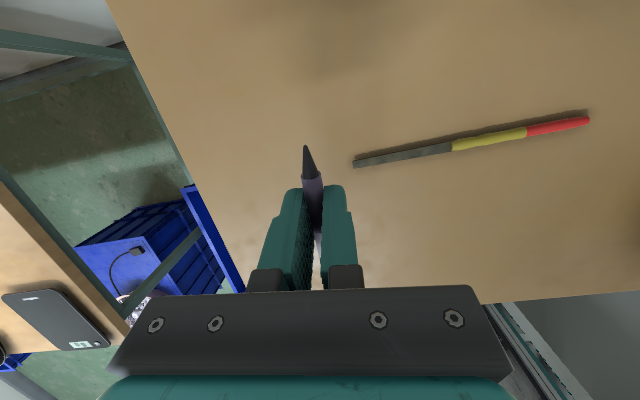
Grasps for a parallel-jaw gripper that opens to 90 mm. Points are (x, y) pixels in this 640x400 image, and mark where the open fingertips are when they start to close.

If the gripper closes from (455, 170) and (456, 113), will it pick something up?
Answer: Yes

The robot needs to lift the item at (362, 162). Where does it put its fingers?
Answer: [[459, 160], [461, 124]]

